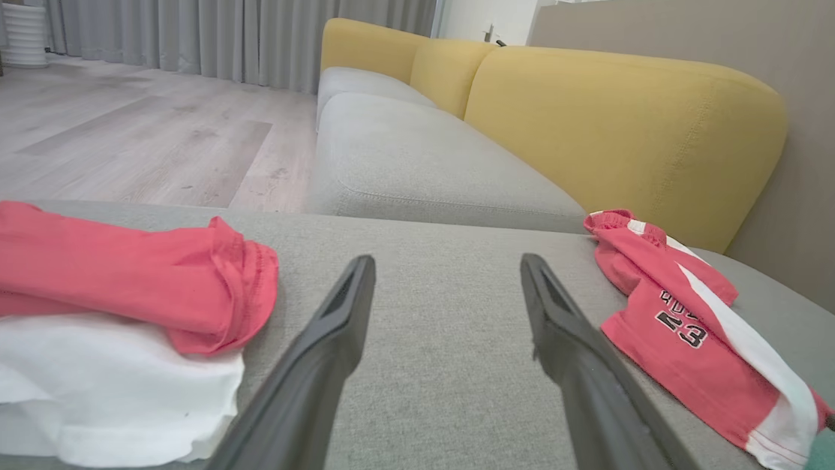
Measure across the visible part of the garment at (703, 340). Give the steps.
Real span ≈ 24.9 cm
Endpoints: (596, 248), (814, 436)
Span in the image = √((814 − 596)² + (436 − 248)²) = 288 px
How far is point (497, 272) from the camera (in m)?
0.355
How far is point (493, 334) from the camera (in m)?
0.271
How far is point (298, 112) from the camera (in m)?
2.498
